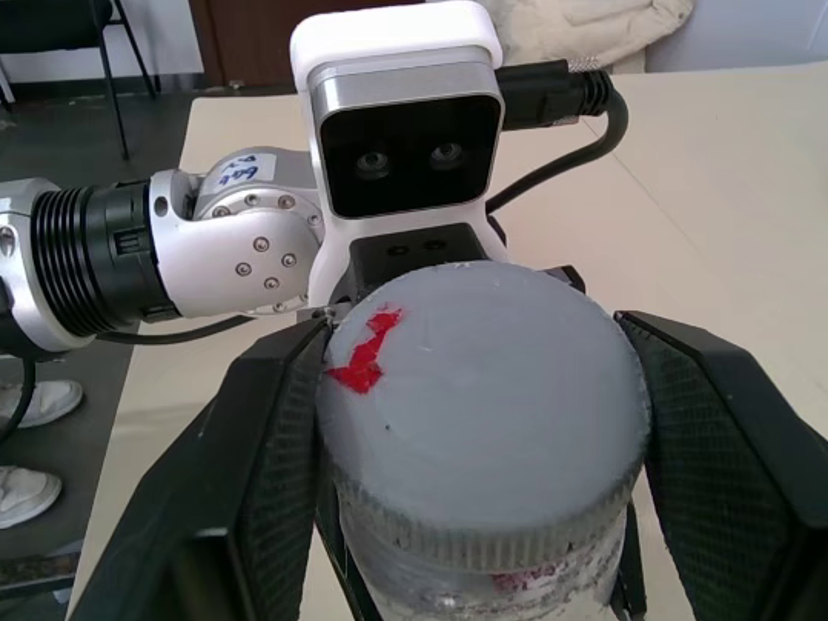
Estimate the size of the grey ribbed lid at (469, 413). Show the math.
Actual span ≈ 4.5 cm
Endpoints: (322, 384), (644, 448)
Span in the image = sqrt((644 - 322)^2 + (448 - 384)^2) = 328 px
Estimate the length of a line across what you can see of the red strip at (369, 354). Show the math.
Actual span ≈ 1.3 cm
Endpoints: (345, 384), (402, 315)
Span in the image = sqrt((402 - 345)^2 + (384 - 315)^2) = 89 px
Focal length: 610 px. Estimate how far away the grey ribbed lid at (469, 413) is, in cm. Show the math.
Depth = focal length * actual span / span in the image = 610 * 4.5 / 328 = 8.4 cm
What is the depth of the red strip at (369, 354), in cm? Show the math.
Depth = focal length * actual span / span in the image = 610 * 1.3 / 89 = 8.9 cm
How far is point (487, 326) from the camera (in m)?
0.090
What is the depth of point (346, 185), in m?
0.147
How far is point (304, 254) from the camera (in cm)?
22.1
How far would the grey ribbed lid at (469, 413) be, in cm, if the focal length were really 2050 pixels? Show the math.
Depth = focal length * actual span / span in the image = 2050 * 4.5 / 328 = 28.1 cm
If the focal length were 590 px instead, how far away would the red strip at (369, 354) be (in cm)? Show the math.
Depth = focal length * actual span / span in the image = 590 * 1.3 / 89 = 8.6 cm
